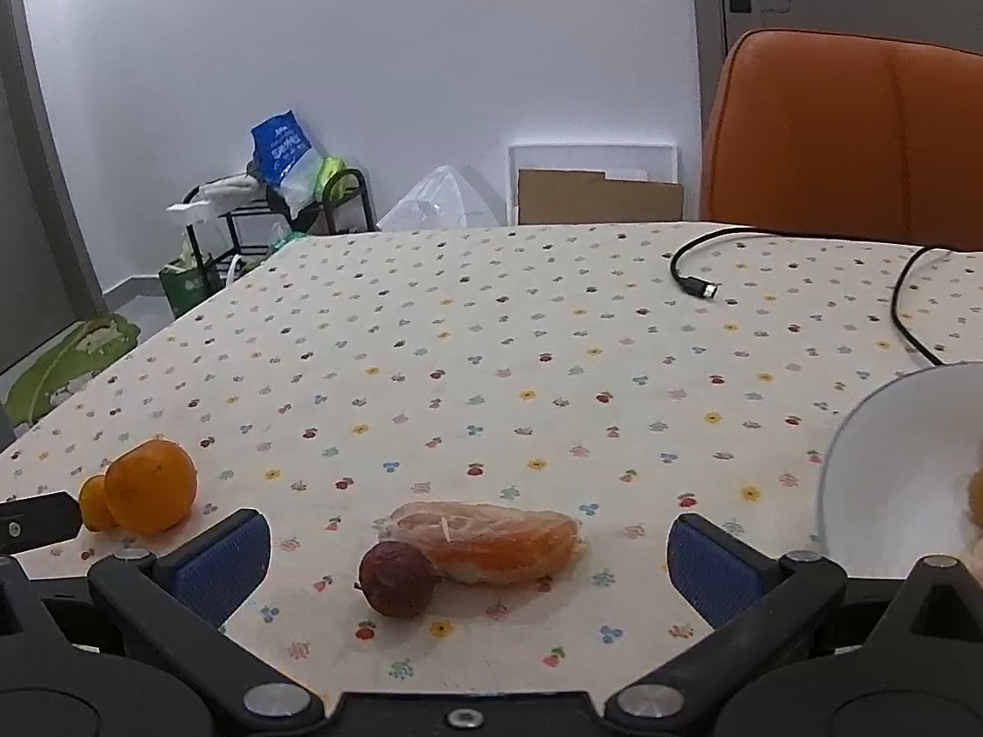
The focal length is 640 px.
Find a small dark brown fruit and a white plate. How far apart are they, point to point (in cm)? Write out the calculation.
Small dark brown fruit: pixel (397, 581), depth ≈ 19.7 cm
White plate: pixel (904, 454), depth ≈ 19.5 cm
Difference in the image plane ≈ 18.8 cm
Depth difference = 19.7 - 19.5 = 0.2 cm
Straight-line distance = sqrt(difference in the image plane^2 + depth difference^2) = sqrt(18.8^2 + 0.2^2) = 18.8 cm
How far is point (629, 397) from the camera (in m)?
0.292
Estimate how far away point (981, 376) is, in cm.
20.2
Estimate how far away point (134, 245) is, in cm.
245.7
